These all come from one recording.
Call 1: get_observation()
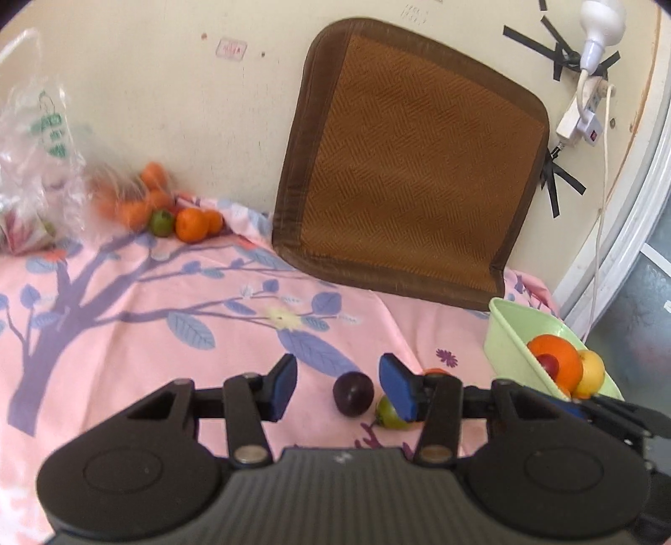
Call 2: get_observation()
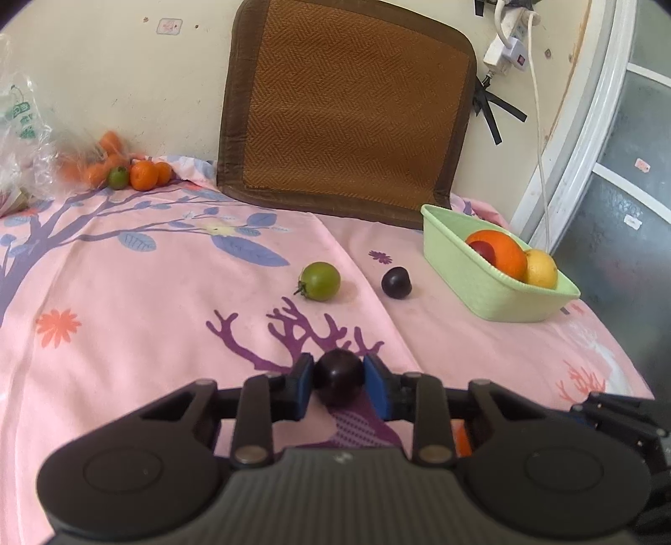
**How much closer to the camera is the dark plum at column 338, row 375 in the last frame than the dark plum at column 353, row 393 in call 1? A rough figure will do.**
56 millimetres

